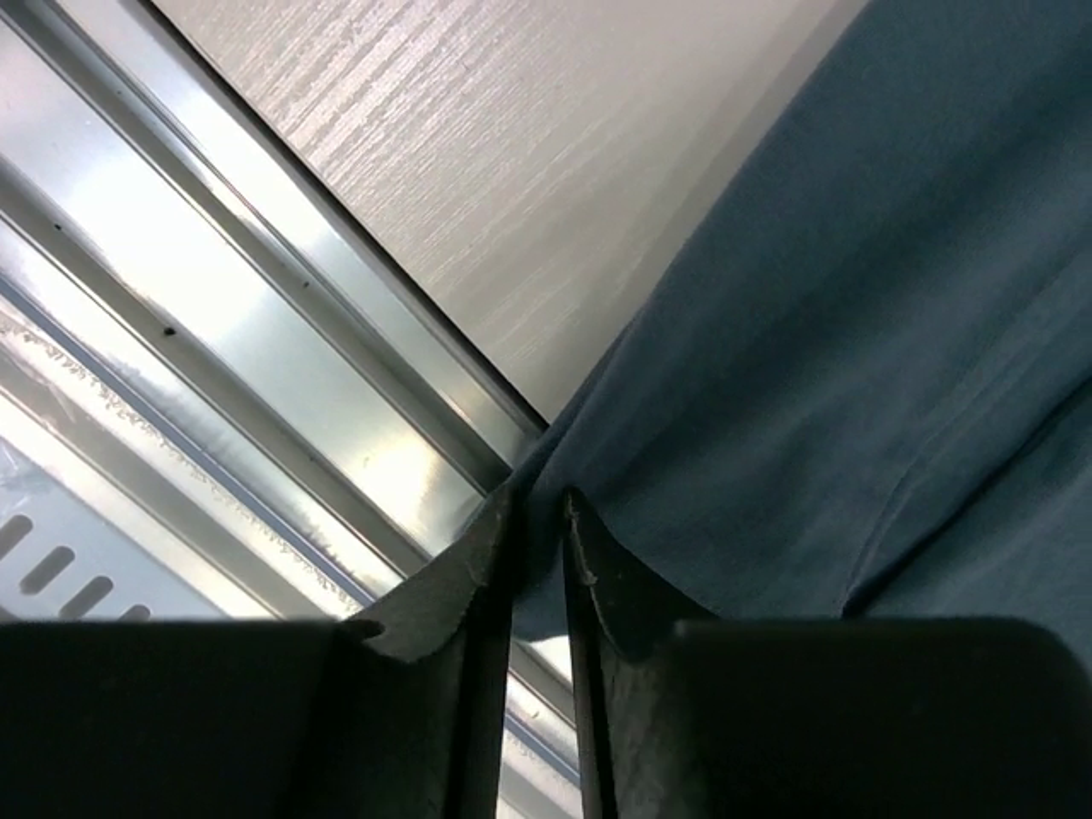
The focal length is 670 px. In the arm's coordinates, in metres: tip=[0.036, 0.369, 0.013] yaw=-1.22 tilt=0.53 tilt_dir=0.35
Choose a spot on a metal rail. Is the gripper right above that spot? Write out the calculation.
Metal rail: pixel (258, 342)
Spot straight below the gripper: (534, 504)
Gap right in the image ≈ -0.058 m
Gap up in the image ≈ 0.037 m
Image right, in the arm's axes = (cos(yaw), sin(yaw)) = (cos(-1.22), sin(-1.22)) = (0.344, -0.939)
Image up, in the arm's axes = (-sin(yaw), cos(yaw)) = (0.939, 0.344)
Move = gap right × image right + gap up × image up = -0.058 × (0.344, -0.939) + 0.037 × (0.939, 0.344) = (0.015, 0.067) m
Goal = tip + move = (0.036, 0.369) + (0.015, 0.067) = (0.051, 0.436) m
Distance to move = √(0.015² + 0.067²) = 0.069 m
Lined up (within 0.02 m)? 0.069 ≥ 0.02, so no
